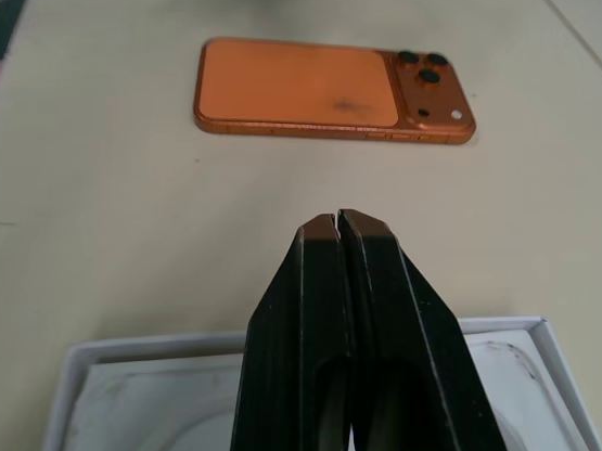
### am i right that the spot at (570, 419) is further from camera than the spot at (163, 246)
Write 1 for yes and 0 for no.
0

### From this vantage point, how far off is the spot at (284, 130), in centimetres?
23.1 cm, roughly.

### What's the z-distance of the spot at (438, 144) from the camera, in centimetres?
The camera is 25.8 cm from the spot at (438, 144).

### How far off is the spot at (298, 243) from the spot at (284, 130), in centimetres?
16.5 cm

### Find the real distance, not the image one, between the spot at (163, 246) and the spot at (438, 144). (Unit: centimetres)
They're about 16.9 cm apart.

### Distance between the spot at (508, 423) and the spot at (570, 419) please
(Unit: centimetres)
I get 2.7 cm.

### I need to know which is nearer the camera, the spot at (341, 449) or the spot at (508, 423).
The spot at (341, 449).

